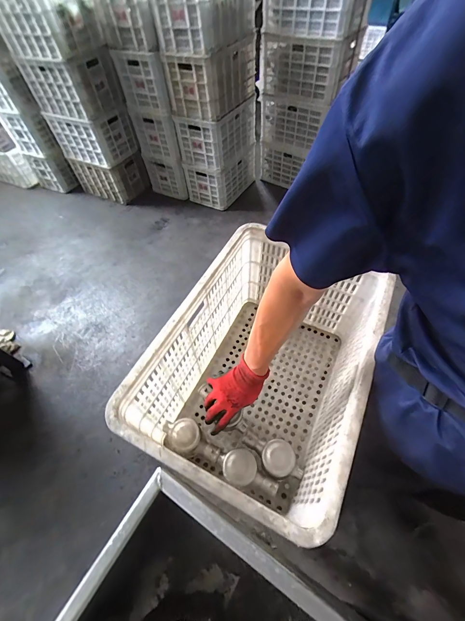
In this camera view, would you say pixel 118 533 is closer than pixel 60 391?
Yes

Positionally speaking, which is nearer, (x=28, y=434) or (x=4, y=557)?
(x=4, y=557)

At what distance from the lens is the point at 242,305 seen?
3.090 ft

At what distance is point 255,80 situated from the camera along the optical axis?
2105 millimetres

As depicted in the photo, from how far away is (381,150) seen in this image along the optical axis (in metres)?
0.186

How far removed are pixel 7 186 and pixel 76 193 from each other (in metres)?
0.470

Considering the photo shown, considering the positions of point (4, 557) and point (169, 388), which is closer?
point (169, 388)

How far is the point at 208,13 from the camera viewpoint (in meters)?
1.664

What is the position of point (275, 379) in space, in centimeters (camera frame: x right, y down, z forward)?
(12.3, 19.8, 80.8)

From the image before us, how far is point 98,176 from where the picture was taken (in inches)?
76.30

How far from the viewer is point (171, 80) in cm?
159.9

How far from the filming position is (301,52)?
197.2 centimetres

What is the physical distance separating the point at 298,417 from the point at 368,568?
0.775 metres

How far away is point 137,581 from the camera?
0.462 m

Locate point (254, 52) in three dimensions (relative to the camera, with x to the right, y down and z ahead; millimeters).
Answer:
(160, -1871, 2034)

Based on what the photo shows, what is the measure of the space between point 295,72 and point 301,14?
35.7 cm

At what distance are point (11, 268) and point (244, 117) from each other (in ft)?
6.330

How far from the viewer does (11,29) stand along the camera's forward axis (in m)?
1.071

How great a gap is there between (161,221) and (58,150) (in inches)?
29.52

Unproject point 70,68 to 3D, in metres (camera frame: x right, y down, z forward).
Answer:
(-0.734, -1.092, 1.266)

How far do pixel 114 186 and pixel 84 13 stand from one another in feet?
2.946

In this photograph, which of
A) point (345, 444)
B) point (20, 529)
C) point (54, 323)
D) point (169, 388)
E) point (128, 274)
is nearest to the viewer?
point (345, 444)

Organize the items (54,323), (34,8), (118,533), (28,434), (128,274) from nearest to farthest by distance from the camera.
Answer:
(118,533), (34,8), (28,434), (54,323), (128,274)
